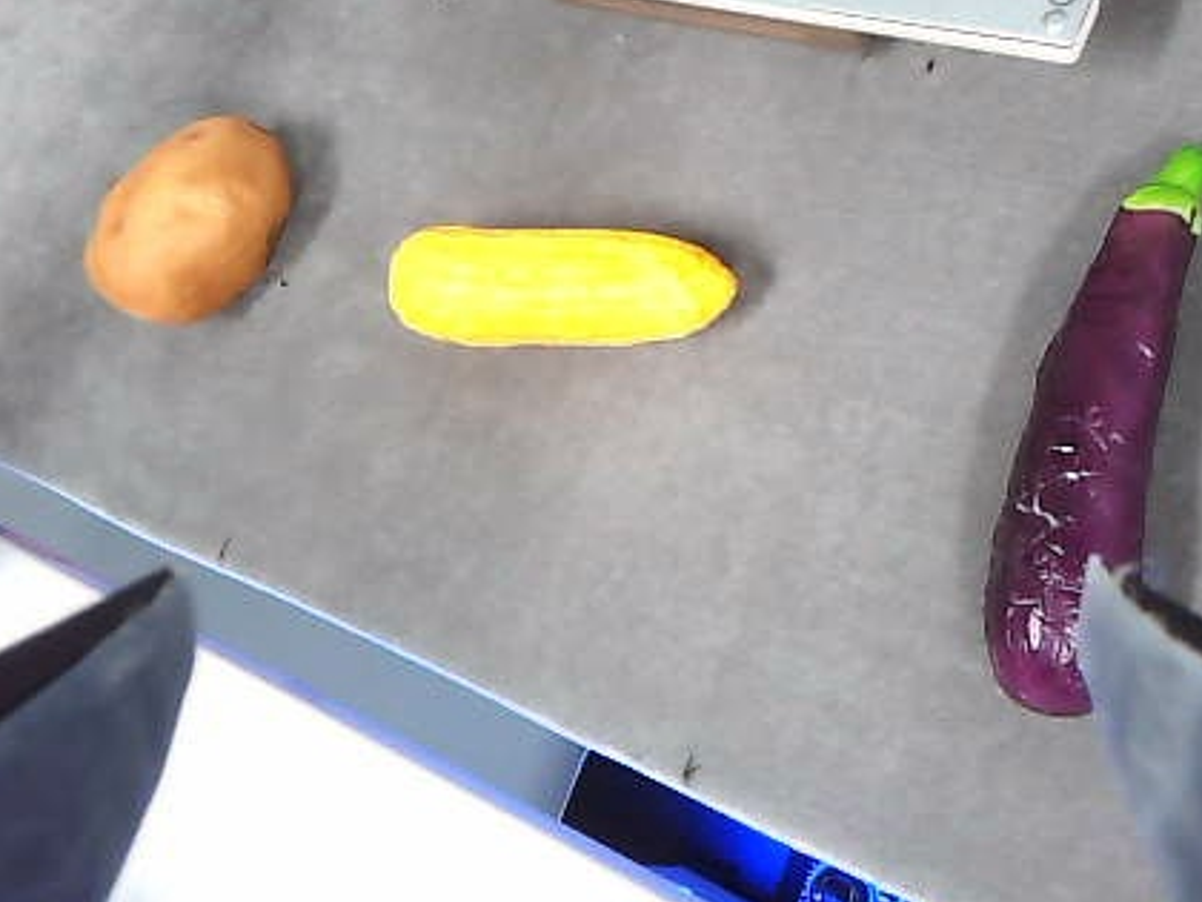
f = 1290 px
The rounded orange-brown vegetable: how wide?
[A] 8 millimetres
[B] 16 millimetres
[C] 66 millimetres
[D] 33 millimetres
C
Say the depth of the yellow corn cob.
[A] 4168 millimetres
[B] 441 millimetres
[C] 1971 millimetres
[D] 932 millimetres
B
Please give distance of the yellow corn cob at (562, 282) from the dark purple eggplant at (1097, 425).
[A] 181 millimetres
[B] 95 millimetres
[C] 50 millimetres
A
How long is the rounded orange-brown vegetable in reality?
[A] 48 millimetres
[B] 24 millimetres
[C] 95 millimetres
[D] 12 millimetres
C
